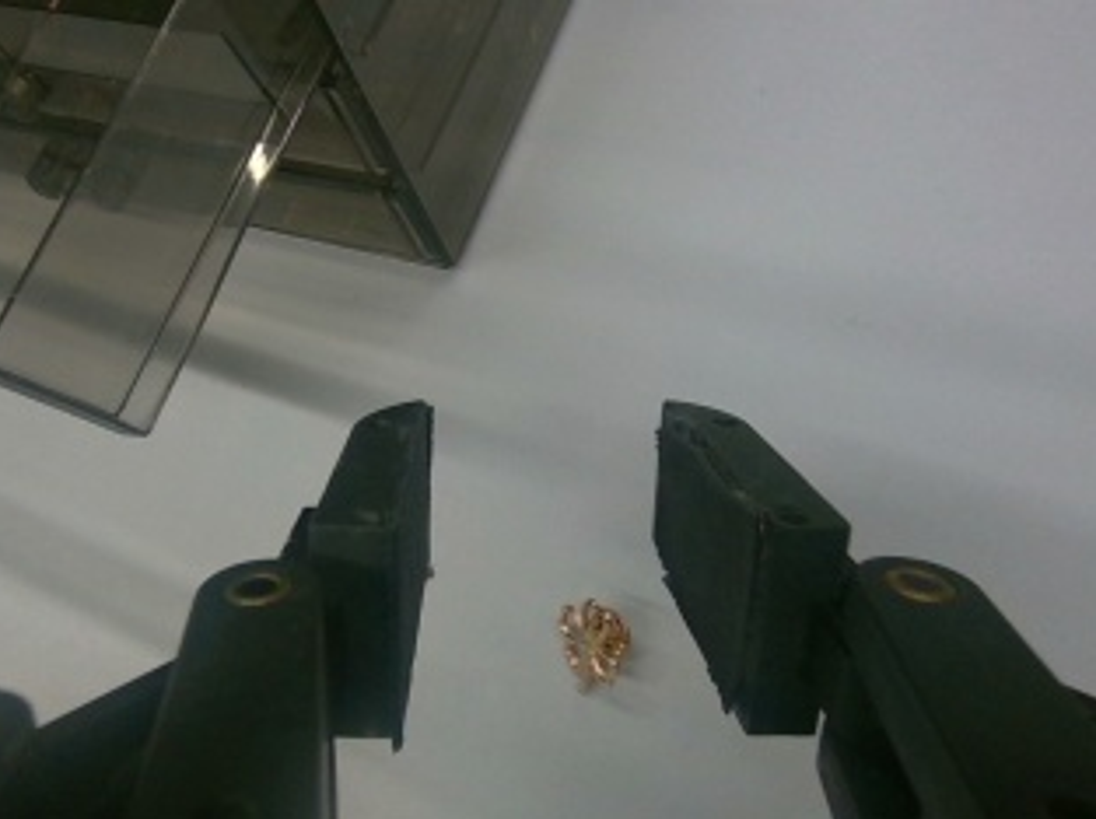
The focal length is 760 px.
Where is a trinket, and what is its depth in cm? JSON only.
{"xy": [597, 638], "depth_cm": 15.3}
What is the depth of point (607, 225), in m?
0.194
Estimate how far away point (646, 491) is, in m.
0.168
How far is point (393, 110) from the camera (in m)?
0.155
